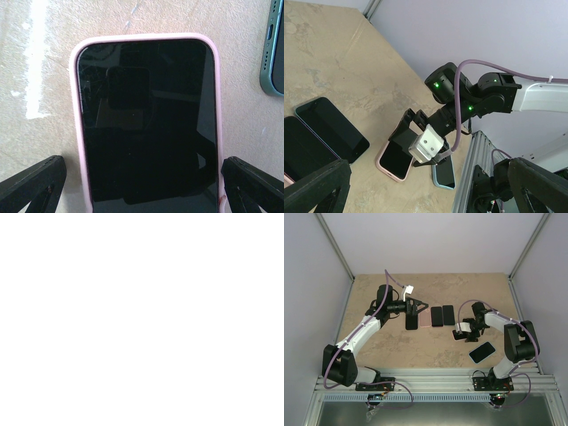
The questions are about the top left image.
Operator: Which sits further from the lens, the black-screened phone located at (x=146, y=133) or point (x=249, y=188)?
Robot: black-screened phone located at (x=146, y=133)
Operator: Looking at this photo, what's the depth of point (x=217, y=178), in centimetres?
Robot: 10.2
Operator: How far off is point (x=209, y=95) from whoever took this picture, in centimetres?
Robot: 9.6
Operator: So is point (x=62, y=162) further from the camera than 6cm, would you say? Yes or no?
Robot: Yes
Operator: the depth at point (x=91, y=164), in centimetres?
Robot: 9.4
